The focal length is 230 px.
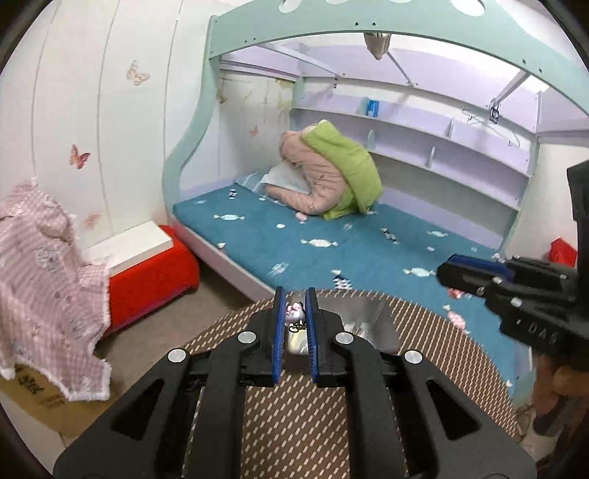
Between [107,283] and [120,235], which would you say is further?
[120,235]

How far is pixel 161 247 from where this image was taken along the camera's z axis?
39.22 inches

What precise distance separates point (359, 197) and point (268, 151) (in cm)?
89.6

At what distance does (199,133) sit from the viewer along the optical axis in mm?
1202

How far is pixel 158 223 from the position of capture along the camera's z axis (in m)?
1.238

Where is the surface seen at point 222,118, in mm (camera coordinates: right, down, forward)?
(-479, -788, 1294)

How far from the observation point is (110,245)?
3.003 ft

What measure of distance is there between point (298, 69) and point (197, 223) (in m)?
1.499

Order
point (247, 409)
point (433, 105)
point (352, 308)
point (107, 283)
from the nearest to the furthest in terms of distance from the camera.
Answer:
point (247, 409) → point (352, 308) → point (107, 283) → point (433, 105)

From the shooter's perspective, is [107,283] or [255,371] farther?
[107,283]

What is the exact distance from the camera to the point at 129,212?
41.16 inches

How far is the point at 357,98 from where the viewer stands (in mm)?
1427

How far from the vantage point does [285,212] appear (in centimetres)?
133.7

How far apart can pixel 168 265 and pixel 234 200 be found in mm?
586

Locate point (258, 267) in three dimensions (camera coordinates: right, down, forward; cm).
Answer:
(-14.4, 12.1, 89.5)

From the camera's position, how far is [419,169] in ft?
4.498

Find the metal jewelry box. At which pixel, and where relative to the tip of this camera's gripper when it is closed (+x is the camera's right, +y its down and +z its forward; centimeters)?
(364, 321), offset (11.0, 9.6, 19.4)

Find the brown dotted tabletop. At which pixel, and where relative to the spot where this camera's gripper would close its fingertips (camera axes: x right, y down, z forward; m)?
(295, 413), offset (0.000, 0.181, 0.086)

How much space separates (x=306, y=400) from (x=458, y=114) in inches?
67.13
